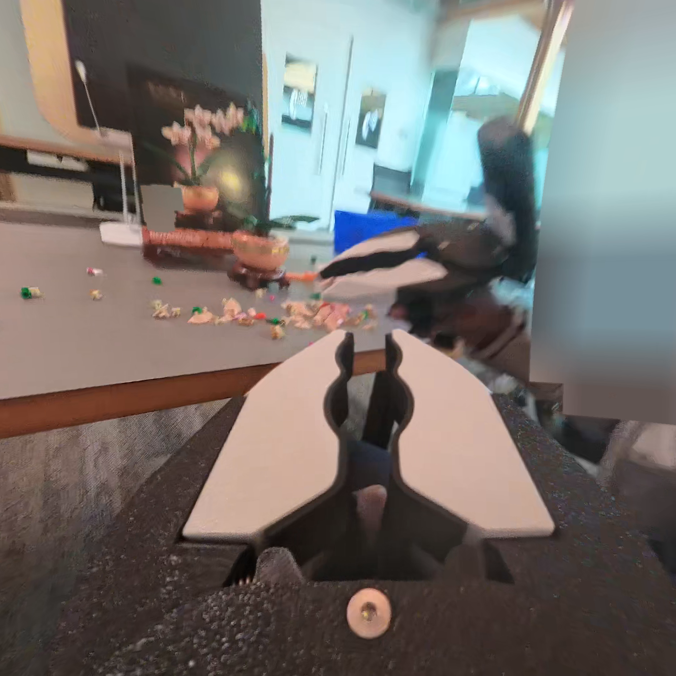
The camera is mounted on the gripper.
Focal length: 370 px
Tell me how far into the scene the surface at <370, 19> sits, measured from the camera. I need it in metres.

4.753 metres

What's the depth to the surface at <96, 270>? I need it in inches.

20.1 inches

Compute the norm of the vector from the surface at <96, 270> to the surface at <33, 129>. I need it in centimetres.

303.0 centimetres

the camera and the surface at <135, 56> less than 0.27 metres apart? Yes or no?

No

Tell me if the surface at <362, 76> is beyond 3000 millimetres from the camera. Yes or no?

Yes

